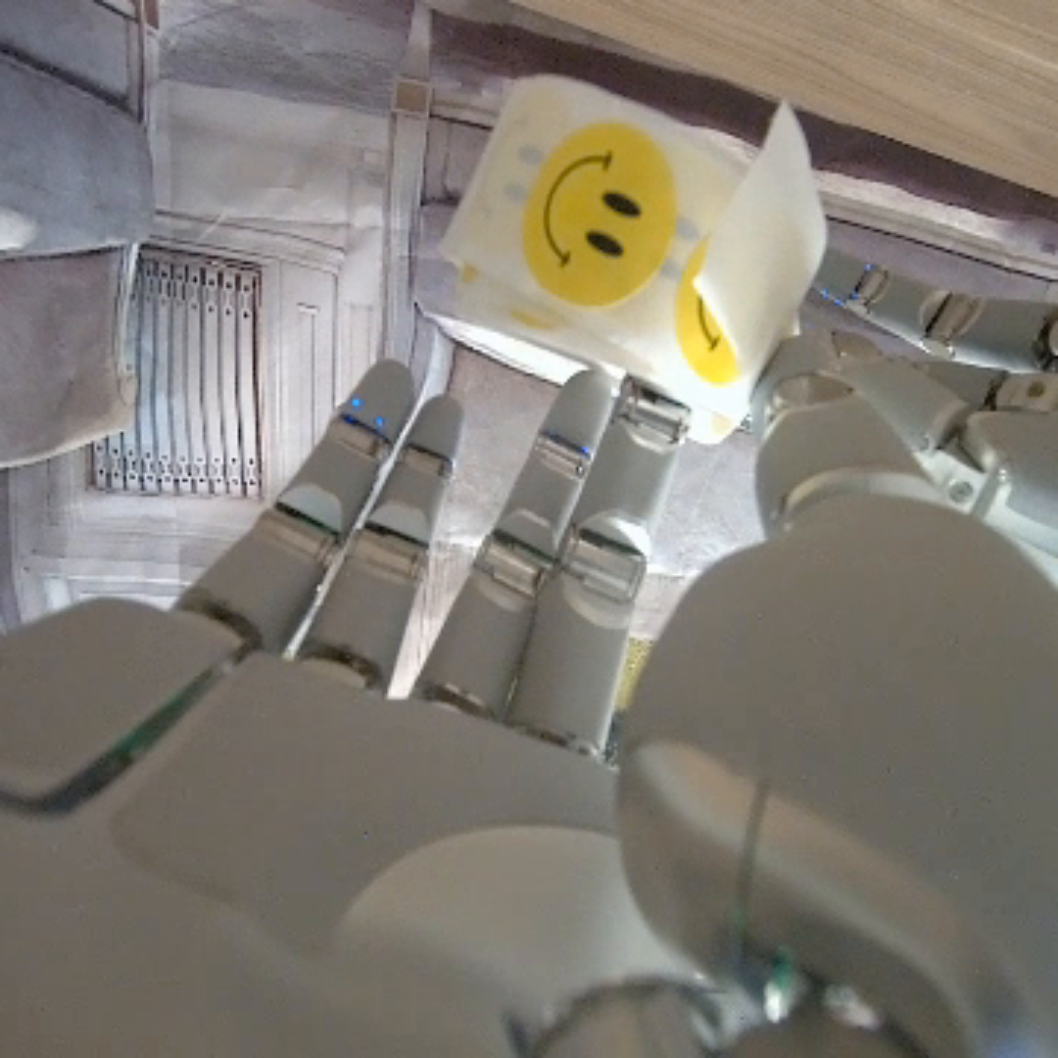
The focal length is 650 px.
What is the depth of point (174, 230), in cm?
50.2
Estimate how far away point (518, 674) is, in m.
0.12
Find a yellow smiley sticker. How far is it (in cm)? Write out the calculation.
Location: (601, 210)
Edges: (524, 213), (674, 213)
Span in pixels = 674 - 524 = 150 px
Physical span: about 2.7 cm
Depth = focal length * physical span / span in pixels = 650 * 2.7 / 150 = 11.7 cm
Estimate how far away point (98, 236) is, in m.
0.50
